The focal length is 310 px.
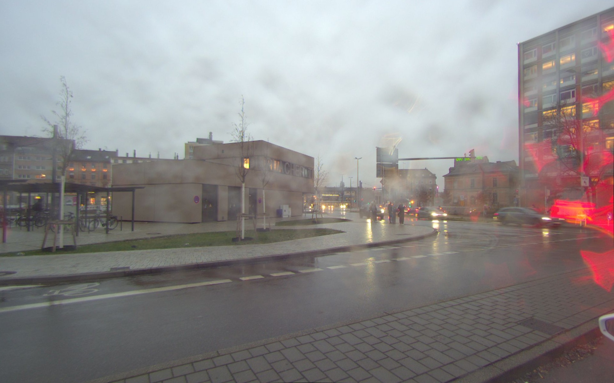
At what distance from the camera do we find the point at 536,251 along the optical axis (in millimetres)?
25431

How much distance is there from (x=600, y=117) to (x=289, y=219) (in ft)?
70.2

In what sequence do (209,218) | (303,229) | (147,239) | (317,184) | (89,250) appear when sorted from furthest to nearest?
(317,184) > (209,218) > (303,229) > (147,239) > (89,250)

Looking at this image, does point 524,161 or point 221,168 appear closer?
point 221,168

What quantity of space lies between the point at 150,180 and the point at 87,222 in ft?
25.8

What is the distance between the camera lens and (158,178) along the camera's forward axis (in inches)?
951

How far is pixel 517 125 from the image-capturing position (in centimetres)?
7325

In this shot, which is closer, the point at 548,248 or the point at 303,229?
the point at 303,229

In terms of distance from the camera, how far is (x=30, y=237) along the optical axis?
1407 centimetres

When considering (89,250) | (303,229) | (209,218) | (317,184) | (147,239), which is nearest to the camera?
(89,250)

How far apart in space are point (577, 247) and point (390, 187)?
14.5 meters

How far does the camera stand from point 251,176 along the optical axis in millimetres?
30109

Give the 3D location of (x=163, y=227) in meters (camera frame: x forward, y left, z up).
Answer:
(19.12, 8.87, -1.99)

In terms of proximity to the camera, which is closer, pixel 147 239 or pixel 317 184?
pixel 147 239

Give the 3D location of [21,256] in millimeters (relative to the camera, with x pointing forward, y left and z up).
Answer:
(8959, 8192, -1703)

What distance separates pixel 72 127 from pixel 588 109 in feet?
58.3

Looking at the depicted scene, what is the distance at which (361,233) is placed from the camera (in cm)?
1460

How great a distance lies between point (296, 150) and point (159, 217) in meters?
18.7

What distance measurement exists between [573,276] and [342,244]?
23574 mm

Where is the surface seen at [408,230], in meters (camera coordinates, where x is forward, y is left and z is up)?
(15.84, -5.00, -1.79)

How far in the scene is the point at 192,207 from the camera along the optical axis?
23.0m

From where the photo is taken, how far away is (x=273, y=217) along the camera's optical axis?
29644 millimetres

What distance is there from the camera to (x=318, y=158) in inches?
1036
